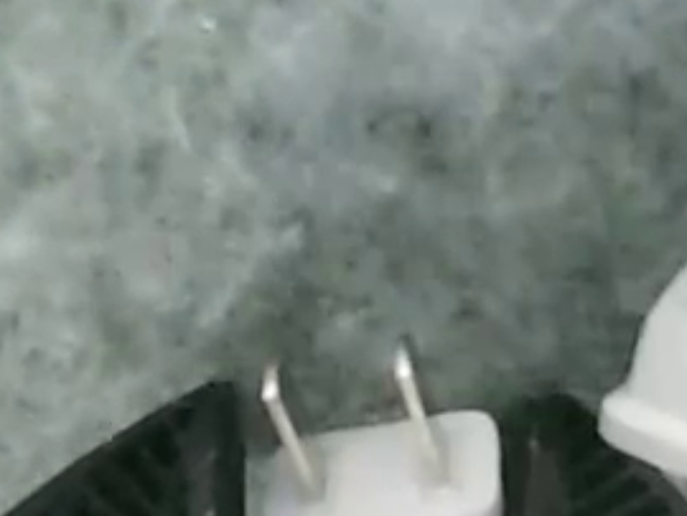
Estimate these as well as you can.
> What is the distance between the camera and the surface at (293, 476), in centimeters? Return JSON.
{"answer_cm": 13.1}
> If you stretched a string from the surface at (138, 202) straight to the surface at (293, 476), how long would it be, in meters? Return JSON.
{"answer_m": 0.037}
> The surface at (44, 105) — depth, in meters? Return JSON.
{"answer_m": 0.113}
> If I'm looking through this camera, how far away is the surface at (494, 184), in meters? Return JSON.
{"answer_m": 0.117}
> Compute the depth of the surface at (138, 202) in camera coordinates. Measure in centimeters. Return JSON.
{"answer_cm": 11.8}
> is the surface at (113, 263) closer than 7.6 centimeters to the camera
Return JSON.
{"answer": false}
